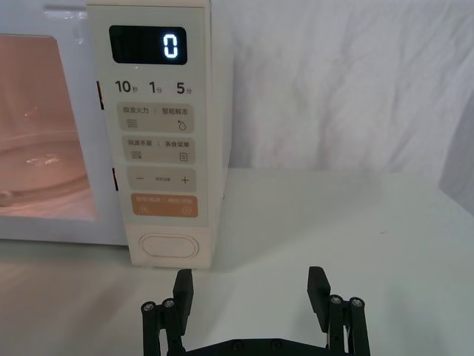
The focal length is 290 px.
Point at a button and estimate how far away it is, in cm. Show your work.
Pixel: (169, 247)
Endpoints: (139, 243), (197, 248)
Apparent size = sqrt((197 - 139)**2 + (248 - 243)**2) = 58 px
Real size ~ 5.7 cm
Depth = focal length * real size / apparent size = 290 * 5.7 / 58 = 28.5 cm
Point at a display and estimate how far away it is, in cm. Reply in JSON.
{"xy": [169, 46], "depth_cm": 20.0}
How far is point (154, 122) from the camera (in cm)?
22.5
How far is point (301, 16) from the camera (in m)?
0.501
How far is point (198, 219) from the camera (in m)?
0.266
